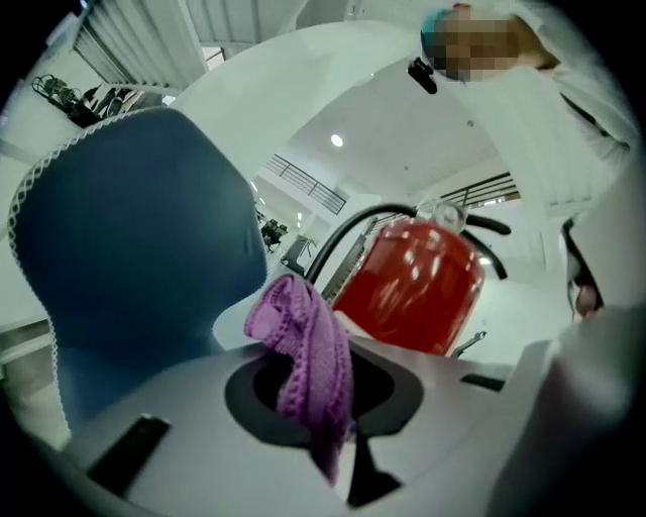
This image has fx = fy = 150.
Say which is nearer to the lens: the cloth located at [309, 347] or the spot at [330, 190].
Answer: The cloth located at [309, 347].
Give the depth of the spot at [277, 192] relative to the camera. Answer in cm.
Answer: 527.9 centimeters.
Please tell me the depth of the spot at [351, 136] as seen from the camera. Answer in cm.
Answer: 426.5 centimeters.
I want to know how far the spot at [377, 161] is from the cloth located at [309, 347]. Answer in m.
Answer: 6.164 meters.
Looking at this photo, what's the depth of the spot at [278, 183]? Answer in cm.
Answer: 513.6 centimeters.
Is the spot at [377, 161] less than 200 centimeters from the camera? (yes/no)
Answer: No.
